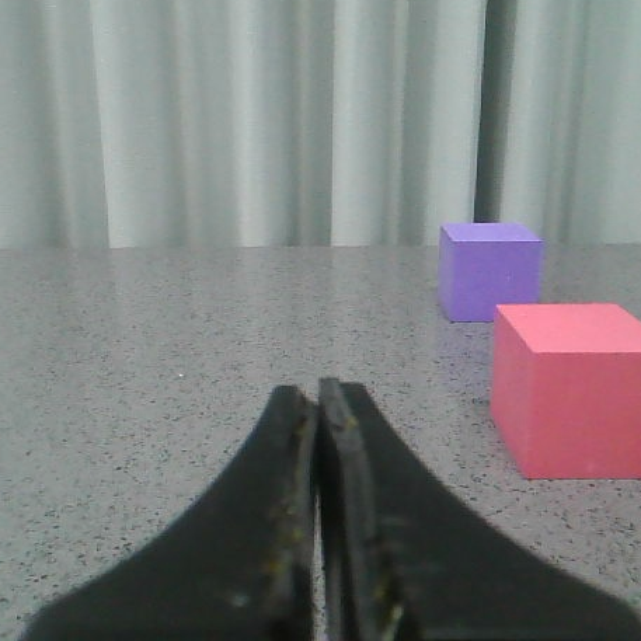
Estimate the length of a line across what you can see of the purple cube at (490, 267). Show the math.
True size ≈ 7.4 cm
Edge pixels: (490, 223), (490, 320)
Apparent size = 320 - 223 = 97 px
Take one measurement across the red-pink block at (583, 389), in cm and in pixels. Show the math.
True size ≈ 8.3 cm
Edge pixels: (583, 303), (583, 477)
Apparent size = 477 - 303 = 174 px
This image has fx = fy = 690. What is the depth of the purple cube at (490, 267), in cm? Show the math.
Distance from the camera = focal length × true size / apparent size = 690 × 7.4 / 97 = 52.6 cm
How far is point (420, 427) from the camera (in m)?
0.350
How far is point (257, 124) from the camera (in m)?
0.687
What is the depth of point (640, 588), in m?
0.241
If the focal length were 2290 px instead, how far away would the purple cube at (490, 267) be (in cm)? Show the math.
Distance from the camera = focal length × true size / apparent size = 2290 × 7.4 / 97 = 174.7 cm
